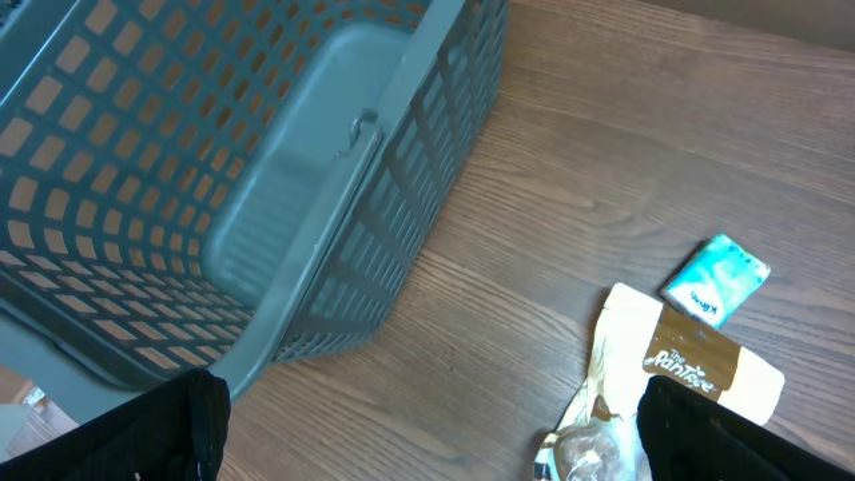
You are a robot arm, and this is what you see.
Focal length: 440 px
Would pulling the beige snack bag seen at (651, 342) to the left bring it closer to the centre of the photo?
yes
If you push the beige snack bag seen at (651, 342) toward the centre of the photo, on which side of it are you, right or left?
right
